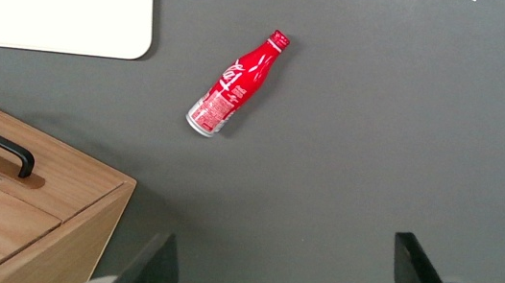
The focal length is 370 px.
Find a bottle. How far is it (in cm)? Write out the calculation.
Position in the image: (244, 78)
Endpoints: (195, 128), (284, 35)
Apparent span = sqrt((284 - 195)**2 + (128 - 35)**2) = 129 px
Physical span ~ 18.4 cm
Depth = focal length * physical span / apparent span = 370 * 18.4 / 129 = 52.8 cm
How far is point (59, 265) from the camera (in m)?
0.434
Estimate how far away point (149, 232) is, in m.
0.612
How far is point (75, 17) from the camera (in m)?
0.556
